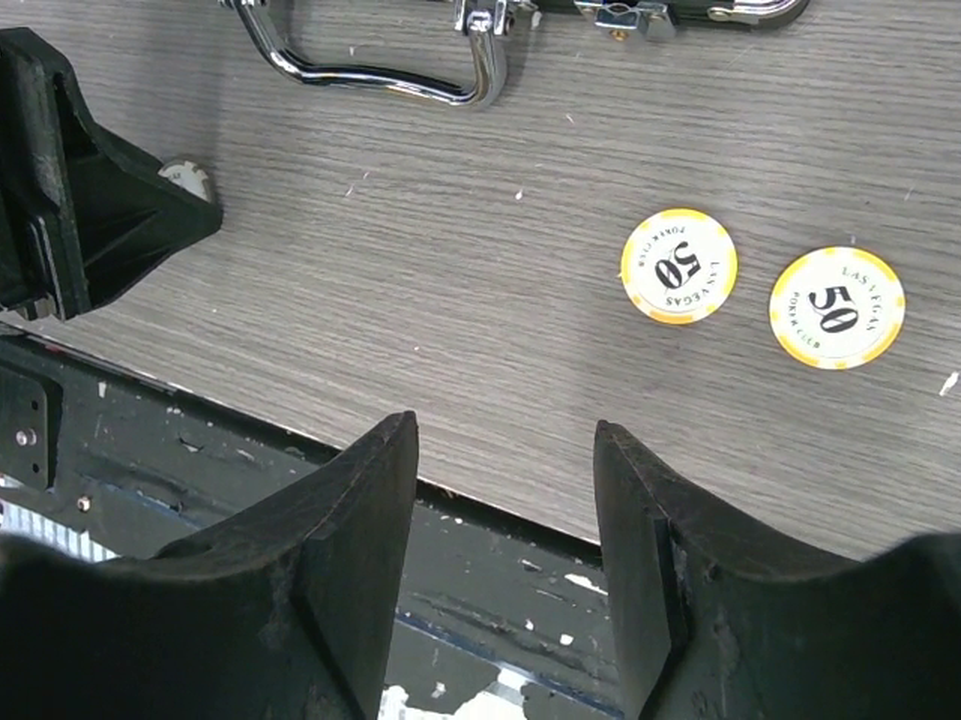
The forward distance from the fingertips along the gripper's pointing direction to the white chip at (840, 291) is 7 cm.
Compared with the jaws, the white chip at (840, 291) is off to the right.
